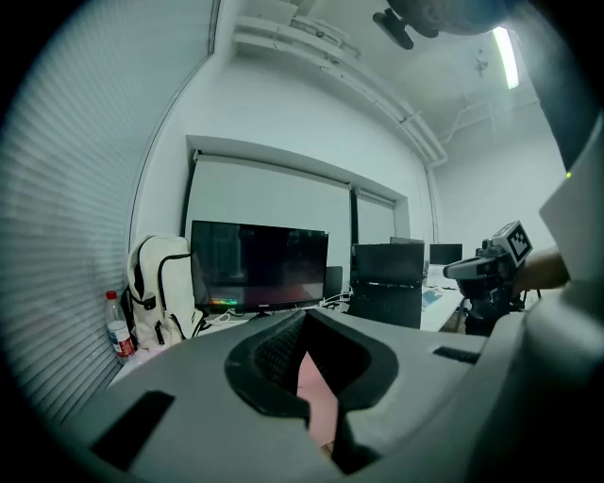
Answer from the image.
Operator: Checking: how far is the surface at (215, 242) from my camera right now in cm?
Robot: 52.3
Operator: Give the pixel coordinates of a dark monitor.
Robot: (260, 267)
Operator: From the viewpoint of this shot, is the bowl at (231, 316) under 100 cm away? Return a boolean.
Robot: Not in frame.
